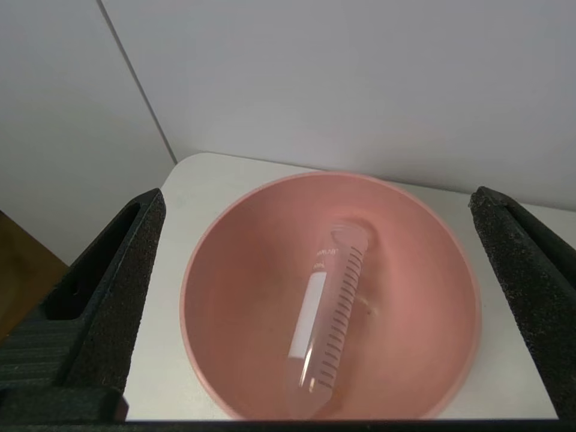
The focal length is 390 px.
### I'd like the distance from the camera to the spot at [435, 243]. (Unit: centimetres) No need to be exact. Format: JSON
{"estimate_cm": 22}

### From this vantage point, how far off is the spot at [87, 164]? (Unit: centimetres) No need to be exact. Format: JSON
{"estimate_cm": 45}

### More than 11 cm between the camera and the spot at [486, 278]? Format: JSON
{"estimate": true}

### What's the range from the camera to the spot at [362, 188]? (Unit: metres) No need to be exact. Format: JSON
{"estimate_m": 0.24}

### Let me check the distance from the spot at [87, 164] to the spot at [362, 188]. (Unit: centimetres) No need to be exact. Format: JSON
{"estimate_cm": 35}

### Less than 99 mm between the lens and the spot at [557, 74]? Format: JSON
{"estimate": false}

